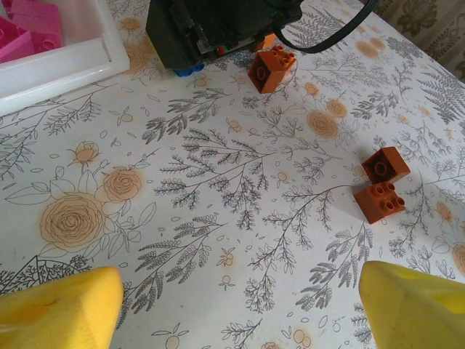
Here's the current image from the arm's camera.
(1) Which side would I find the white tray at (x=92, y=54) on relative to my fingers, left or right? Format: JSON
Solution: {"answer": "left"}
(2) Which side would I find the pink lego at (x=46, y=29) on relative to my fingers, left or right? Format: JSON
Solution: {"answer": "left"}
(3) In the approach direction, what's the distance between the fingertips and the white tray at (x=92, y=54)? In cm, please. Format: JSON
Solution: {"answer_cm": 16.8}
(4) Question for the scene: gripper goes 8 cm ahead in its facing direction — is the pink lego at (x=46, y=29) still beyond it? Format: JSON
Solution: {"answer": true}
